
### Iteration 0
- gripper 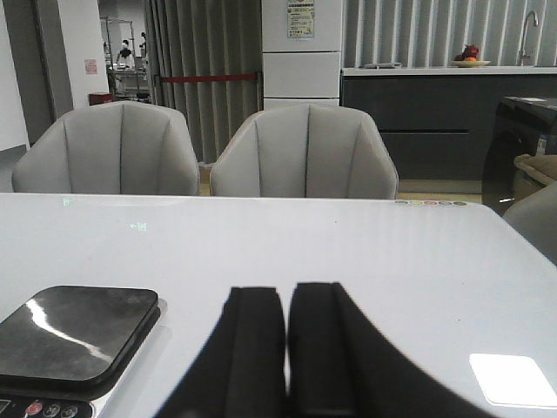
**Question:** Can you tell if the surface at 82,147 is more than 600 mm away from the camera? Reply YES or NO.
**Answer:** YES


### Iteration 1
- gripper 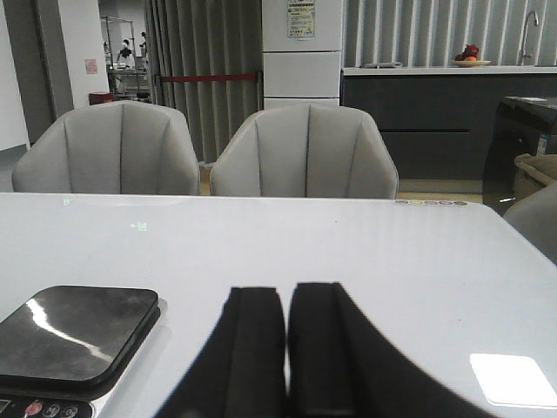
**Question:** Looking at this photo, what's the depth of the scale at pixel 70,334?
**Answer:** 400 mm

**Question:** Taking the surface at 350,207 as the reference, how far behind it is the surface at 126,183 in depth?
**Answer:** 397 mm

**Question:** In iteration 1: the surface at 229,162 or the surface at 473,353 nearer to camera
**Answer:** the surface at 473,353

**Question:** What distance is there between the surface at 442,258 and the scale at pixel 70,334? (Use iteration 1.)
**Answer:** 489 mm

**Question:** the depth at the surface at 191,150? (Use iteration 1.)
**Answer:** 1129 mm

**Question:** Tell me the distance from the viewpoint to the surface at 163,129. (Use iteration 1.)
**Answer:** 1182 mm

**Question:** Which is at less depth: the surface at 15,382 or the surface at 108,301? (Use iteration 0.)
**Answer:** the surface at 15,382

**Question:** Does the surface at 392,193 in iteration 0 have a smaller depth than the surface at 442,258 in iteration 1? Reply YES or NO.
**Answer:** NO

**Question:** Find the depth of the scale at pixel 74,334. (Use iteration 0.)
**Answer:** 400 mm

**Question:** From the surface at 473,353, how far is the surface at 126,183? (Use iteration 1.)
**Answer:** 1039 mm

